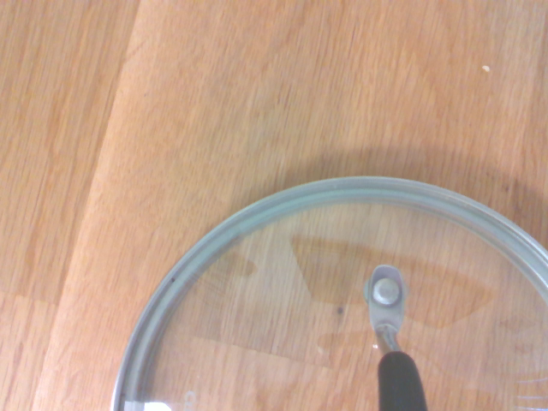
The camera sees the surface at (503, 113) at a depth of 180 mm.
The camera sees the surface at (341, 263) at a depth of 181 mm.
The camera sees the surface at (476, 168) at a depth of 179 mm.
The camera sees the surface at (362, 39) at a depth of 183 mm.
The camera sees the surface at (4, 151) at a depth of 190 mm.
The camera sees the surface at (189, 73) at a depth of 187 mm.
